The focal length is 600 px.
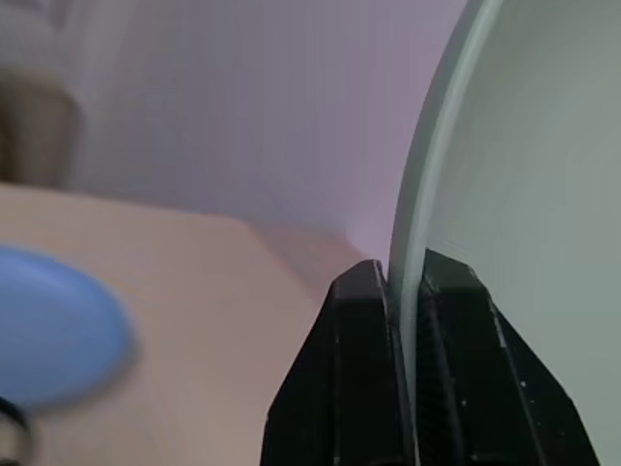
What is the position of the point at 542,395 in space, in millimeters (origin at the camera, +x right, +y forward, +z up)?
(26, 65, -18)

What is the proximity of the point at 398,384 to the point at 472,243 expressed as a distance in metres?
0.05

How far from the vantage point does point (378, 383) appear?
0.07 meters

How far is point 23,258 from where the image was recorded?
0.52m

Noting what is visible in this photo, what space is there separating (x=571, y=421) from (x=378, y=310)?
0.97 inches

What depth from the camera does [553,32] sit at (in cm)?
10.6

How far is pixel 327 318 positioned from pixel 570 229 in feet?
0.23

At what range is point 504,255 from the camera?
11.2 cm

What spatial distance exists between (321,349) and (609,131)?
8.3 cm

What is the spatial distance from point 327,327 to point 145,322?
0.50 m

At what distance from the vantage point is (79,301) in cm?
51.6

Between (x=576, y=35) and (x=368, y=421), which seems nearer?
(x=368, y=421)

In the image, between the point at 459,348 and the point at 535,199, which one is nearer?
the point at 459,348

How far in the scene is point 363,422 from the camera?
61 millimetres

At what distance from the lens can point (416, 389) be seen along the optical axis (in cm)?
7.5

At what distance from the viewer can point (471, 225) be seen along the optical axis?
0.11 meters

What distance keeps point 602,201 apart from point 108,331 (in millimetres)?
441

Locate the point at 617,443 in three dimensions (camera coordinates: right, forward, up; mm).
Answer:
(75, 142, -52)

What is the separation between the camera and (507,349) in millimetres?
68

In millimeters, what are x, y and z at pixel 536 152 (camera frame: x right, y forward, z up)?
(43, 112, 15)

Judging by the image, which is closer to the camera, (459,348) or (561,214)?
(459,348)
